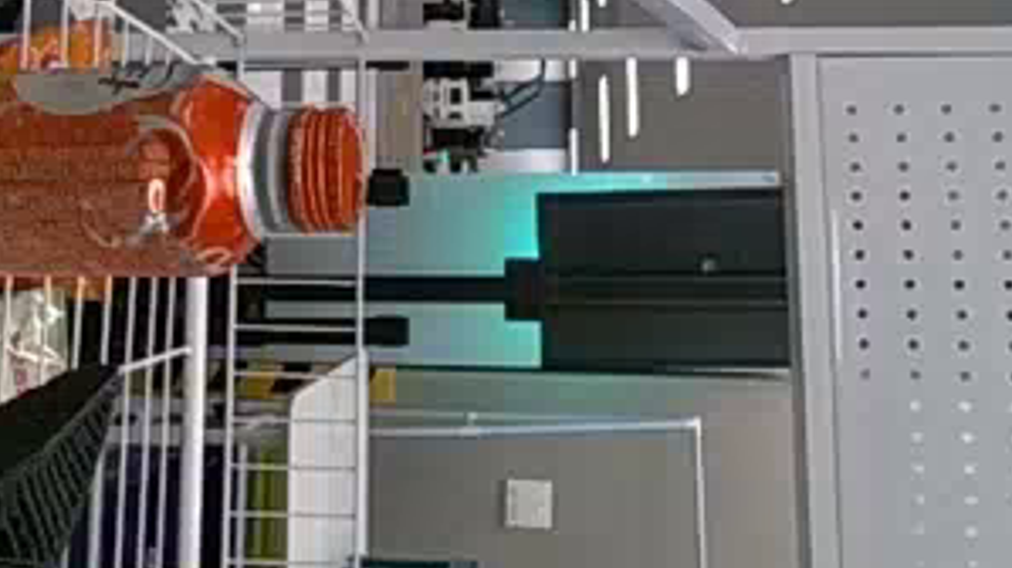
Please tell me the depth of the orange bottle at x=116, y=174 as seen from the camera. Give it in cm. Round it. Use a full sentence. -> The orange bottle at x=116, y=174 is at a depth of 20 centimetres.
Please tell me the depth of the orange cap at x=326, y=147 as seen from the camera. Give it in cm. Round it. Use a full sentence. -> The orange cap at x=326, y=147 is at a depth of 21 centimetres.
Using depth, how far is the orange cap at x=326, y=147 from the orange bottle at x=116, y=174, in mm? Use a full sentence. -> The distance of the orange cap at x=326, y=147 from the orange bottle at x=116, y=174 is about 57 millimetres.
